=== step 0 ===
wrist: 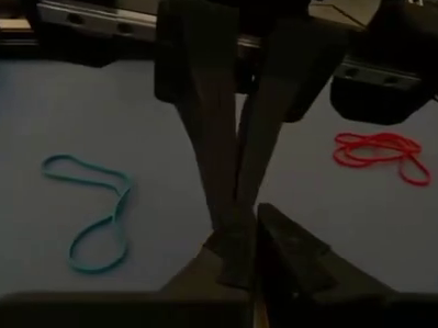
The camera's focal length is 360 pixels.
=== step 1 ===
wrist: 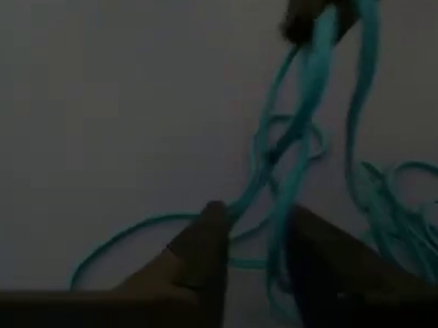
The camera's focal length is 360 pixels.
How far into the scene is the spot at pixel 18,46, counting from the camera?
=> 229 millimeters.
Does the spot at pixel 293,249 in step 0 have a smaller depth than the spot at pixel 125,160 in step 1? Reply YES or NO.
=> YES.
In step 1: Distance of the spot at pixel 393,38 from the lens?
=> 280 millimeters.
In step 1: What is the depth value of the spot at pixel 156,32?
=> 253 millimeters.
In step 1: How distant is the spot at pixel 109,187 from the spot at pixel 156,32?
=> 137 millimeters.
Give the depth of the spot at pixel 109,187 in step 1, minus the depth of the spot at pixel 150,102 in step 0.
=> -212 millimeters.
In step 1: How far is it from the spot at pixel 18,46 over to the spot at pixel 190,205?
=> 163 millimeters.
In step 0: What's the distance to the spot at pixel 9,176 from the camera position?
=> 272 millimeters.
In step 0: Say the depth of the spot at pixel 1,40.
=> 454 millimeters.
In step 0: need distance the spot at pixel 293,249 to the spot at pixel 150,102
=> 326 millimeters.
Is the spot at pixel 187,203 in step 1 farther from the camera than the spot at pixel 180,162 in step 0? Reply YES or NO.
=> NO.
